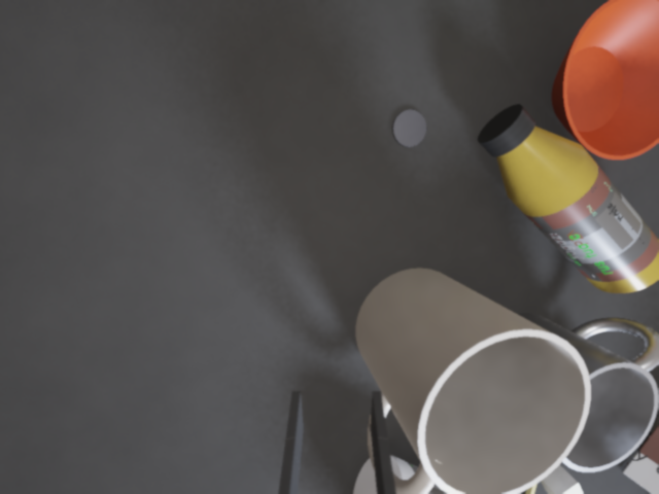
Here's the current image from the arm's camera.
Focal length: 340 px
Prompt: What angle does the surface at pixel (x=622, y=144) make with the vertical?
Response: 33°

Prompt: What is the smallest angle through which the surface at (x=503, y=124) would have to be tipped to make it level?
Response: 90°

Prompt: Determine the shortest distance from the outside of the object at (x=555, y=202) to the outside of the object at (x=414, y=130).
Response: 3.3 cm

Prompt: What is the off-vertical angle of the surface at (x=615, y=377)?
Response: 0°

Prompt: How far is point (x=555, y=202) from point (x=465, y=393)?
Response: 13.8 cm

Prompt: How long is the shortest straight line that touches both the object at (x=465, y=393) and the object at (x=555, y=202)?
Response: 6.4 cm

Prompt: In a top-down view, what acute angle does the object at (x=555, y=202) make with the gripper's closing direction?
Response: 40°

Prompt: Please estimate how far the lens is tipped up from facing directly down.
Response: 16°

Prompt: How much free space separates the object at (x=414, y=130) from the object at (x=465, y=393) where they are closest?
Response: 8.5 cm

